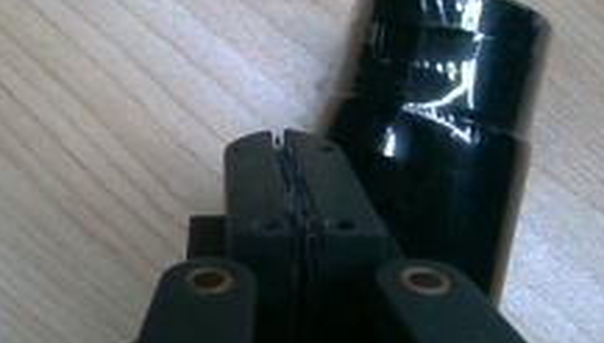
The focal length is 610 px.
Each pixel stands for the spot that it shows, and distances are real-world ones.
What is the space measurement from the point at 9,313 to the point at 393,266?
3.82 inches

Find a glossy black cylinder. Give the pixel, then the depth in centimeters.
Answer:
(438, 121), 9.5 centimeters

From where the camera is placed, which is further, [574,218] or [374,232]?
[574,218]

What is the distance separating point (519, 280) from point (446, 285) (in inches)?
2.90

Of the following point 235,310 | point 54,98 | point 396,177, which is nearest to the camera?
point 235,310

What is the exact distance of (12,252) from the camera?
0.133 metres

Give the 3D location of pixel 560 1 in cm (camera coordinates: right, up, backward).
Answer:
(6.0, 4.0, -14.9)

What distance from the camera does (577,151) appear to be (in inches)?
5.71

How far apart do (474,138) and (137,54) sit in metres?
0.083

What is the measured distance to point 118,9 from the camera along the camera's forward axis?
0.465 feet

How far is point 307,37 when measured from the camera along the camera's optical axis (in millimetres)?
144

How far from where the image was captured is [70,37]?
0.459ft

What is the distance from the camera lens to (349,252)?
3.08 inches

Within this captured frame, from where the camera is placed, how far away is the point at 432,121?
3.75 inches

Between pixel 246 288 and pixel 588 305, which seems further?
pixel 588 305

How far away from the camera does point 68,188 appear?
136 millimetres

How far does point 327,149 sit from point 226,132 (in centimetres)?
4.7

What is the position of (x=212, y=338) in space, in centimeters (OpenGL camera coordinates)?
(-0.9, -1.7, -6.1)
